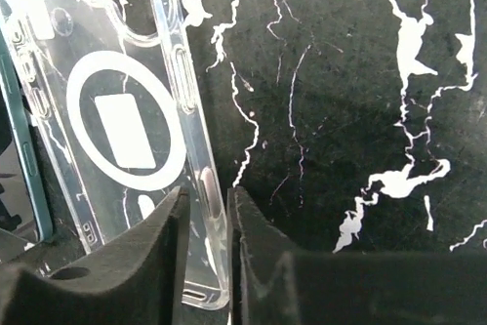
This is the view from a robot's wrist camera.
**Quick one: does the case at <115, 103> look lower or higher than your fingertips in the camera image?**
higher

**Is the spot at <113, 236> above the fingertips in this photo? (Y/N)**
N

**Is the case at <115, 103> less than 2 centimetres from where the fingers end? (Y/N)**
N

